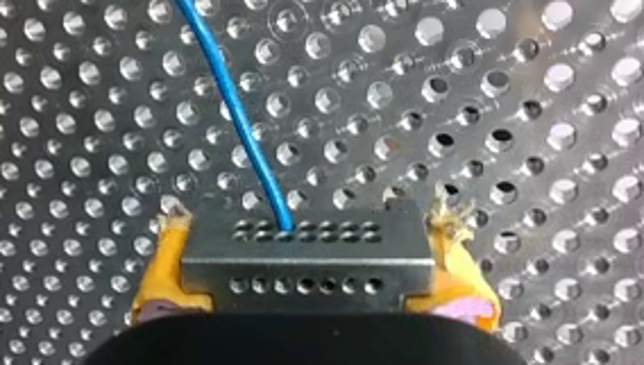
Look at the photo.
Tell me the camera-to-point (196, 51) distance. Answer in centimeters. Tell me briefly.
About 26.1 centimetres from the camera.
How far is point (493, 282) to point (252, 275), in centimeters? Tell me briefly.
Close to 16.2 centimetres.
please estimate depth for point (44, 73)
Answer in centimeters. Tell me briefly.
It's roughly 28.7 centimetres from the lens.
